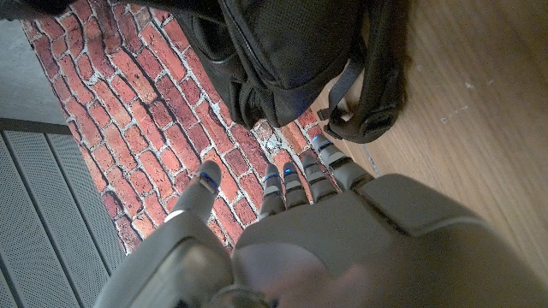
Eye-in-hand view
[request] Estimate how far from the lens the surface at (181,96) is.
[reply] 67.1 cm.
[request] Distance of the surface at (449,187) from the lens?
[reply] 18.8 cm.
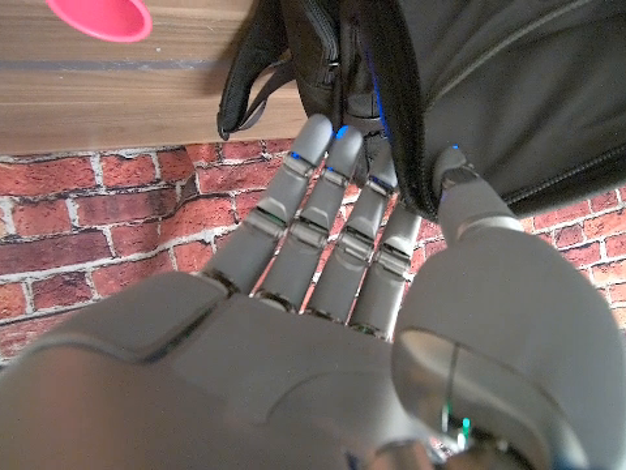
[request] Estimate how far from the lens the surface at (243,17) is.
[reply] 35.0 cm.
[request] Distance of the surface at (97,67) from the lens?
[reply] 41.2 cm.
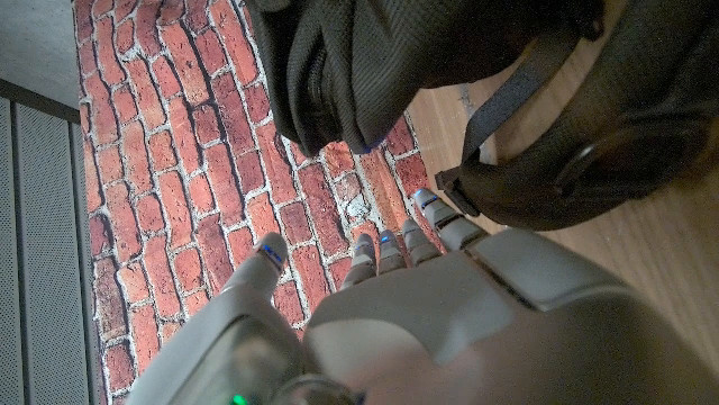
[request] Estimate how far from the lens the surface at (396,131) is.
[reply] 54.5 cm.
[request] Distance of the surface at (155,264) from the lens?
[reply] 58.3 cm.
